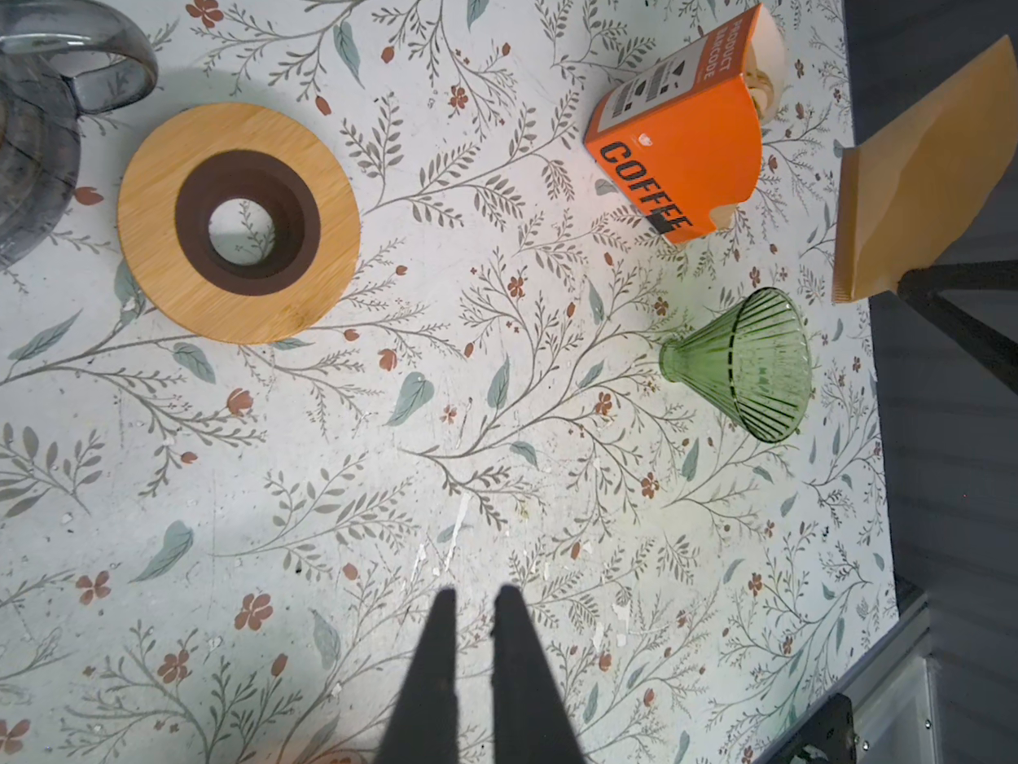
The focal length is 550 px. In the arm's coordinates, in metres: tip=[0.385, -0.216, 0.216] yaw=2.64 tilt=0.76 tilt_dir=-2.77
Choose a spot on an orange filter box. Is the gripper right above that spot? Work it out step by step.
Orange filter box: pixel (675, 140)
Where the gripper would land: (249, 456)
Error right in the picture ≈ 0.230 m
Error up in the picture ≈ 0.169 m
Picture right, in the arm's axes = (cos(yaw), sin(yaw)) = (cos(2.64), sin(2.64)) = (-0.877, 0.481)
Picture up, in the arm's axes = (-sin(yaw), cos(yaw)) = (-0.481, -0.877)
Move = error right × picture right + error up × picture up = 0.230 × (-0.877, 0.481) + 0.169 × (-0.481, -0.877) = (-0.283, -0.038) m
Goal = tip + move = (0.385, -0.216) + (-0.283, -0.038) = (0.102, -0.254) m
Length of the move = √((-0.283)² + (-0.038)²) = 0.286 m
Lined up (within 0.02 m)? 0.286 ≥ 0.02, so no
